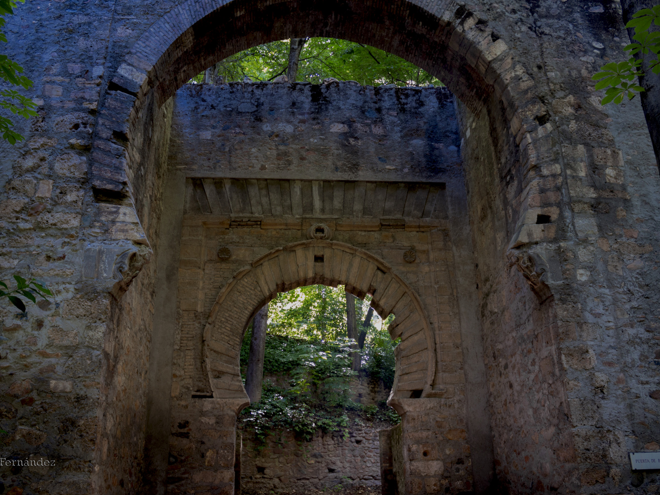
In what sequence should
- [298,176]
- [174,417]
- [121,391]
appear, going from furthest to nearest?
[298,176] → [174,417] → [121,391]

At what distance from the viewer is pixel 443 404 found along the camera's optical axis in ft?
19.0

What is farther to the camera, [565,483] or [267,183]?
[267,183]

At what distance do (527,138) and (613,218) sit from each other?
971mm

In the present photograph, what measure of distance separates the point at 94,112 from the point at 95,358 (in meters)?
2.04

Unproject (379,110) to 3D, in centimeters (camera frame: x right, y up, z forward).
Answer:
(66, 185, 715)

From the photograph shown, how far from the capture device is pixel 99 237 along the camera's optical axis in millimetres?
4009

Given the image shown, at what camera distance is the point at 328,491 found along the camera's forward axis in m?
9.55

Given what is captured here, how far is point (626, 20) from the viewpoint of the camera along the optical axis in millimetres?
3228

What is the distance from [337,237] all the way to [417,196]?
46.0 inches

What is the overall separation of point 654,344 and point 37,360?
4.50 metres

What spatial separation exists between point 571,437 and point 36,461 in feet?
12.0

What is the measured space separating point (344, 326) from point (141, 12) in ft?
39.8

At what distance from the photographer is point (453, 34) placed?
5.14m

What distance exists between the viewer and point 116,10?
15.8 ft

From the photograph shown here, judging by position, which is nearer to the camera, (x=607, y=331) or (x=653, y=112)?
(x=653, y=112)

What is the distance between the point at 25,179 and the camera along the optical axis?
4.13m

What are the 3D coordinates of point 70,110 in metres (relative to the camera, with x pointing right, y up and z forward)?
(-2.17, 1.14, 4.34)

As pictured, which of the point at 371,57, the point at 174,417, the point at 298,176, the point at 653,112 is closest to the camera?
the point at 653,112

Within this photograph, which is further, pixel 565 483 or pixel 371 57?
pixel 371 57

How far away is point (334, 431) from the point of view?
1052cm

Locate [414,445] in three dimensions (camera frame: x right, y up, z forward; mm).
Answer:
(887, -2085, 5591)

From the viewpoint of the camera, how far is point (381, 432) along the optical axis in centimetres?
729
